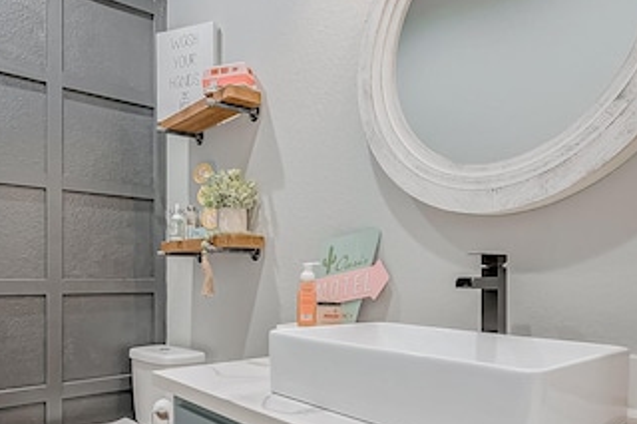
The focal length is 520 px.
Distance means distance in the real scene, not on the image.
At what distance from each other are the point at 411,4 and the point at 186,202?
1388 mm

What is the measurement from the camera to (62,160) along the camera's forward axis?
230cm

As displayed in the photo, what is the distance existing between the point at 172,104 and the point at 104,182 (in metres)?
0.48

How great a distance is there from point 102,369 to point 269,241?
3.61 ft

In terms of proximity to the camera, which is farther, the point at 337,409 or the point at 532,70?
the point at 532,70

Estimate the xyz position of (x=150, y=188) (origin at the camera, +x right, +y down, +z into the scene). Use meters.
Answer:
(-0.84, -0.11, 2.56)

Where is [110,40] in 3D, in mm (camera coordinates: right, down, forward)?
(-989, -791, 2513)

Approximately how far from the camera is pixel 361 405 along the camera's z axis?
3.00ft

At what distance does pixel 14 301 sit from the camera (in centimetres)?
212

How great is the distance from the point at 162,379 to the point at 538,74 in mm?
1149

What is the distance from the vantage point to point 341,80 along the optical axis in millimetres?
1689

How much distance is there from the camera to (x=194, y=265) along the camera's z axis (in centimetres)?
231

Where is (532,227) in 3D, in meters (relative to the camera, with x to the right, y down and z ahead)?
(0.47, 0.04, 1.19)

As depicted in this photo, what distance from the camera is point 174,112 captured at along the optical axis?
2425 mm

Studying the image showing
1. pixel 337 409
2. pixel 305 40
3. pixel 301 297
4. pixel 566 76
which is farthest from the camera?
pixel 305 40

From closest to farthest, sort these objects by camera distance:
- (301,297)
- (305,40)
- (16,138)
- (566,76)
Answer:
1. (566,76)
2. (301,297)
3. (305,40)
4. (16,138)

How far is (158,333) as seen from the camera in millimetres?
2485

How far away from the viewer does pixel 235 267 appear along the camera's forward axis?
81.3 inches

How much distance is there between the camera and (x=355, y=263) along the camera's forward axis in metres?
1.54

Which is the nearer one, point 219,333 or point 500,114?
point 500,114

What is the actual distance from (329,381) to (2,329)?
1739 millimetres

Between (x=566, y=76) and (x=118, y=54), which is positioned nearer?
(x=566, y=76)

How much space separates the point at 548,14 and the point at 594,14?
99 millimetres
